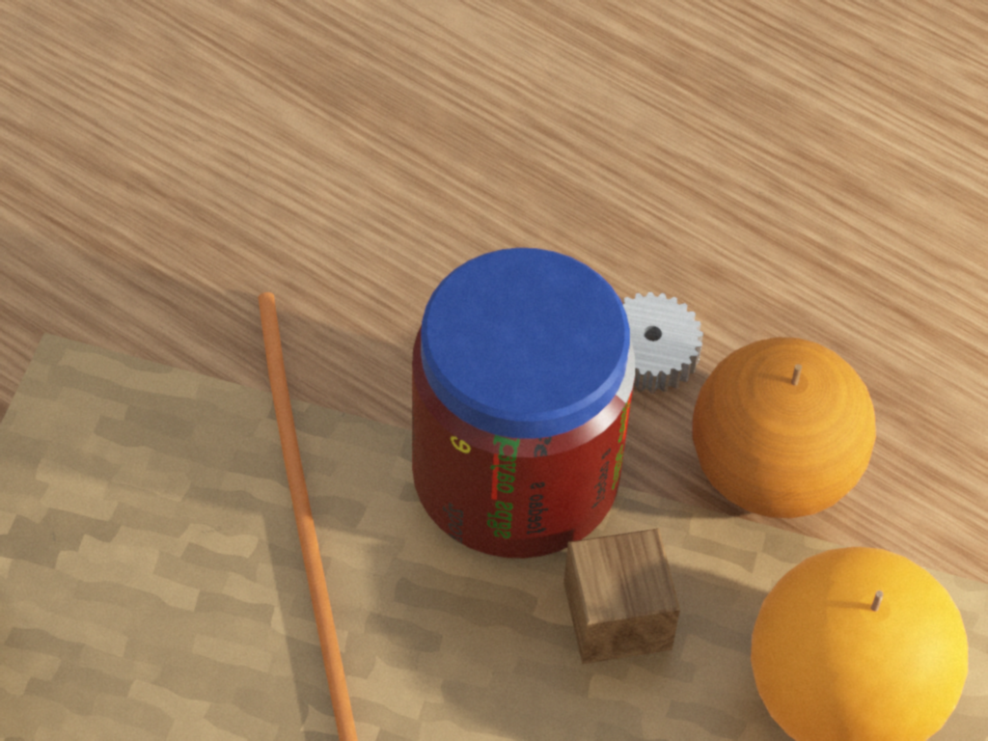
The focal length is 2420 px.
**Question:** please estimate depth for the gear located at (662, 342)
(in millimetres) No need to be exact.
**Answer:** 921 millimeters

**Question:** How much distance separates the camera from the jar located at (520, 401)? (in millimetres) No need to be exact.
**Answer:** 804 millimeters

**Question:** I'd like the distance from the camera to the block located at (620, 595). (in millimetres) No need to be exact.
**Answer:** 838 millimeters

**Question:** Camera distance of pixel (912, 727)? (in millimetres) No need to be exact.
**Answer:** 802 millimeters

